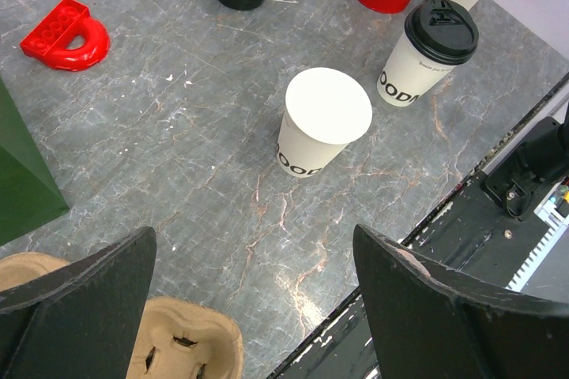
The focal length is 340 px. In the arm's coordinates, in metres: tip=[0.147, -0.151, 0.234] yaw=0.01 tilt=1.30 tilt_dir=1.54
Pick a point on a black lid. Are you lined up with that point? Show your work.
Black lid: at (441, 29)
Spot straight below the gripper: (223, 296)
Offset right in the picture ≈ 0.234 m
Offset up in the picture ≈ 0.284 m
Picture right, in the arm's axes = (cos(yaw), sin(yaw)) = (cos(0.01), sin(0.01)) = (1.000, 0.010)
Picture up, in the arm's axes = (-sin(yaw), cos(yaw)) = (-0.010, 1.000)
Move = offset right · picture right + offset up · picture up = 0.234 · (1.000, 0.010) + 0.284 · (-0.010, 1.000) = (0.231, 0.286) m
Goal = tip + move = (0.147, -0.151) + (0.231, 0.286) = (0.378, 0.135) m
Length of the move = √(0.231² + 0.286²) = 0.368 m
Lined up (within 0.02 m)? 0.368 ≥ 0.02, so no
